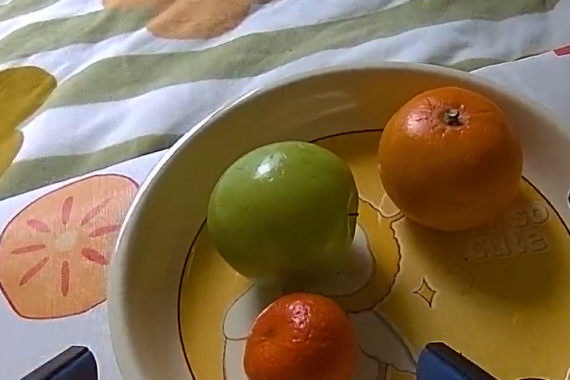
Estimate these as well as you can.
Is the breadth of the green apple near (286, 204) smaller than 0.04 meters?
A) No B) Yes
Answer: A
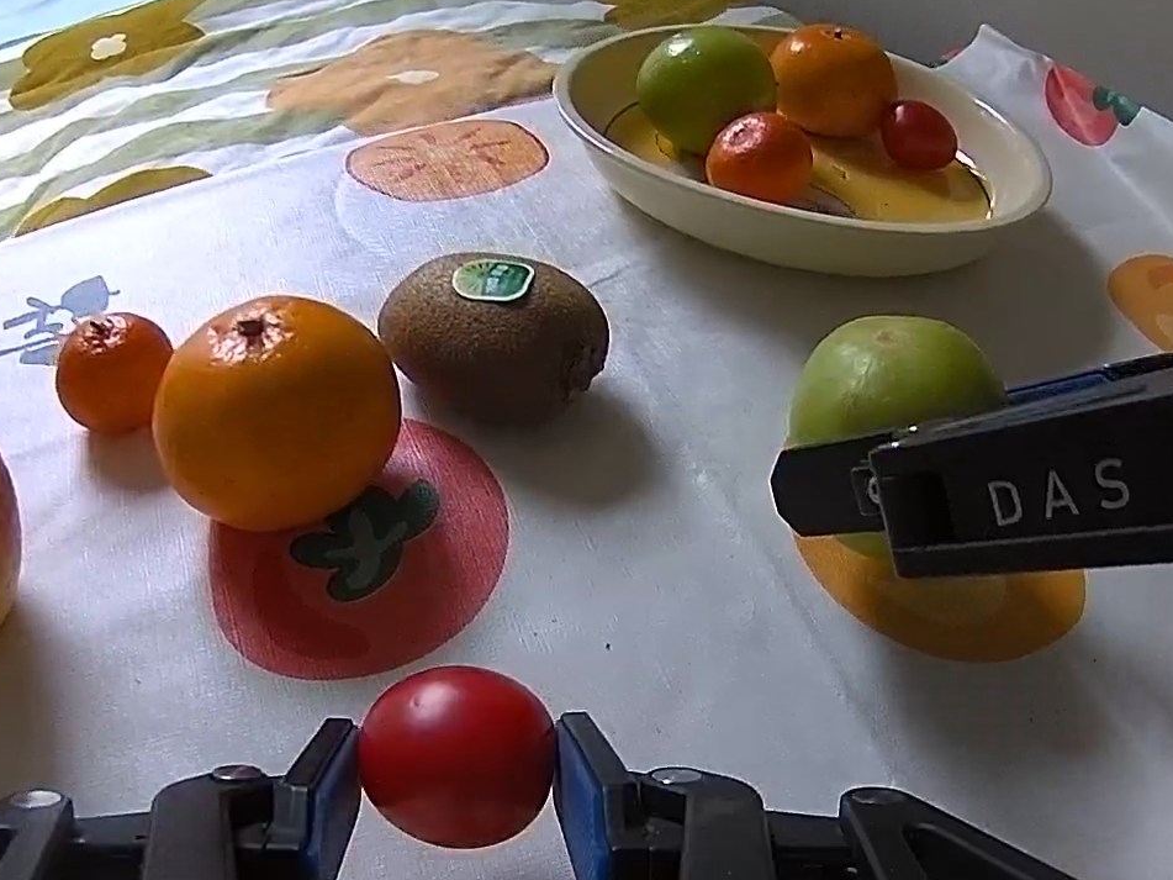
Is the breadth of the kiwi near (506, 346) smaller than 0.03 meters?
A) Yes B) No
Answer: B
